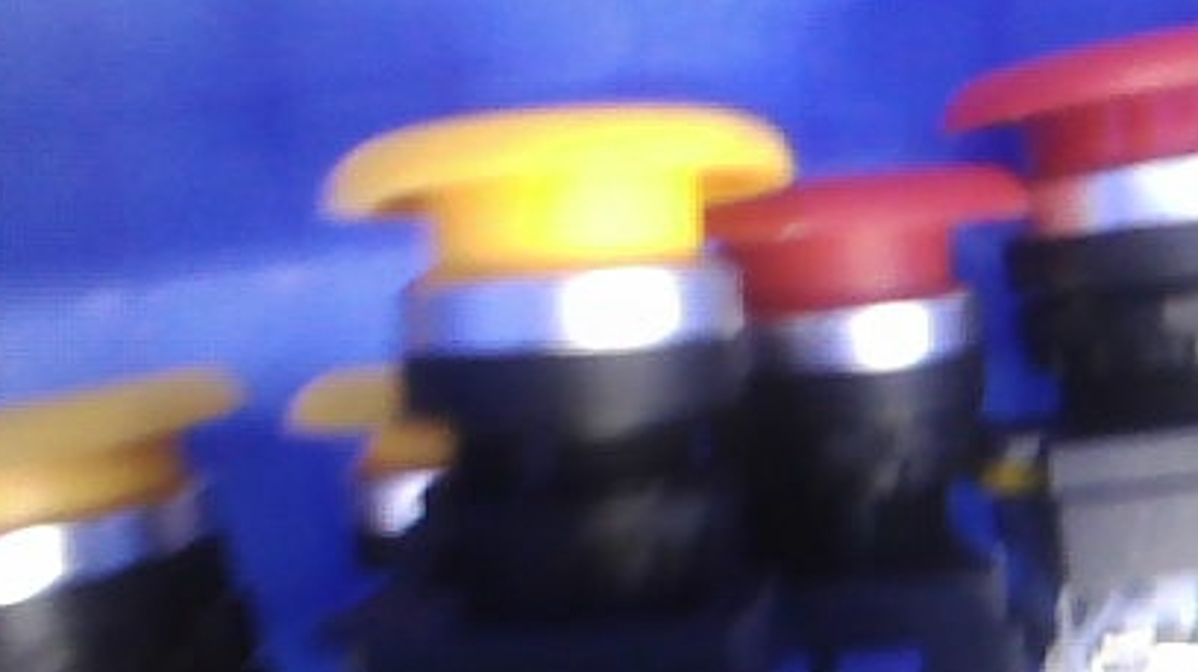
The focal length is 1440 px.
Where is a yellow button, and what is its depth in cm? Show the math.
Location: (547, 186)
Endpoints: (327, 205), (790, 172)
Size in the image = √((790 − 327)² + (205 − 172)²) = 464 px
Real size ≈ 3.8 cm
Distance from the camera = focal length × real size / size in the image = 1440 × 3.8 / 464 = 11.8 cm
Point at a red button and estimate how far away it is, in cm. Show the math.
Location: (1161, 95)
Endpoints: (1139, 36), (1159, 158)
Size in the image = √((1159 − 1139)² + (158 − 36)²) = 124 px
Real size ≈ 1.2 cm
Distance from the camera = focal length × real size / size in the image = 1440 × 1.2 / 124 = 13.9 cm
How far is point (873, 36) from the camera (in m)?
0.169
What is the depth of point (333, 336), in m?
0.172
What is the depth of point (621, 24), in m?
0.169
